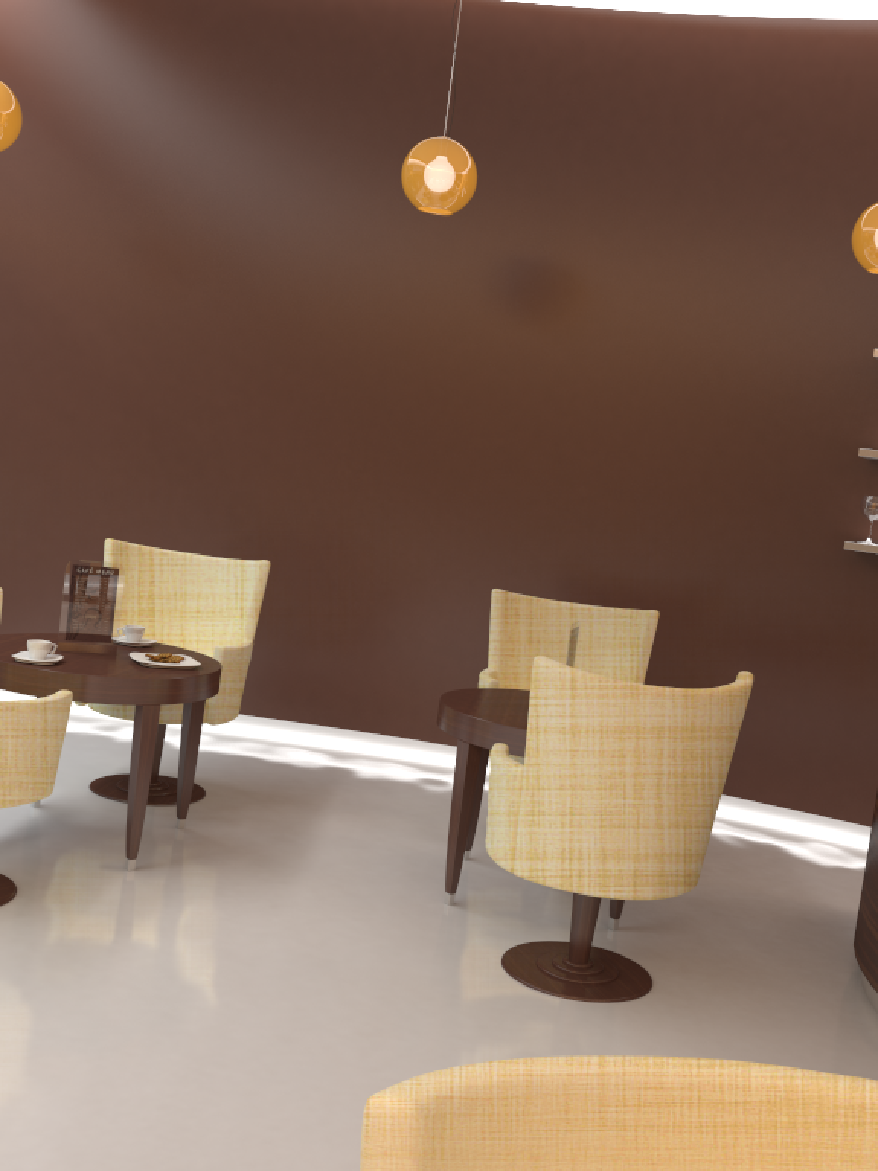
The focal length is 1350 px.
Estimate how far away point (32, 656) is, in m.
4.564
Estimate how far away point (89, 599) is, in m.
4.867
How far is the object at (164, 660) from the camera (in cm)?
488.2
